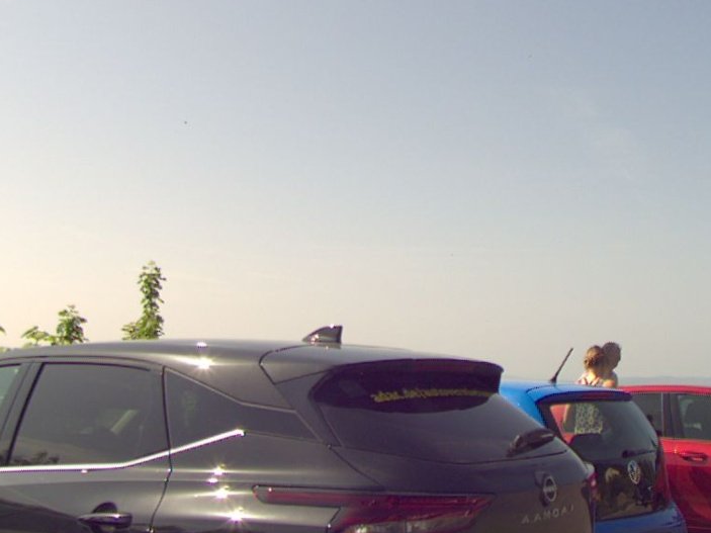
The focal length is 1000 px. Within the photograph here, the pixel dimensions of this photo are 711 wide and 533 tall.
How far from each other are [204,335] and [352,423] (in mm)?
970

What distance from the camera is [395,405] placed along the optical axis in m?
3.17

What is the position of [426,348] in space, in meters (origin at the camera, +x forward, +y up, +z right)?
(3.41, -0.27, 0.24)

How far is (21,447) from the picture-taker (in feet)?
11.7

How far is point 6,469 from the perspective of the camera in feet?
12.0

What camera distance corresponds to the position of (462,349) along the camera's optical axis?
12.2 ft

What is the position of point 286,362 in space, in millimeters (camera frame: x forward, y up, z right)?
(3163, -297, -219)

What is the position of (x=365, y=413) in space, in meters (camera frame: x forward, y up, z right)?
(2.98, -0.43, 0.03)

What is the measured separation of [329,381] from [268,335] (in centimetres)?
93

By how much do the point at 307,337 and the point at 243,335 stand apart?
0.36 meters

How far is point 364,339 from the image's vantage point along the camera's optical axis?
12.2ft

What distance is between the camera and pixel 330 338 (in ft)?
12.0

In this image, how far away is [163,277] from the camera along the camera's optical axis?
48.5 ft

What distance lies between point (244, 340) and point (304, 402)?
479 millimetres

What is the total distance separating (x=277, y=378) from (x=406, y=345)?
2.39 ft

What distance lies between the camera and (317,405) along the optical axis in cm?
293

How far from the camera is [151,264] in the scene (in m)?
14.7

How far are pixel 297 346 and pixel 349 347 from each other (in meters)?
0.18
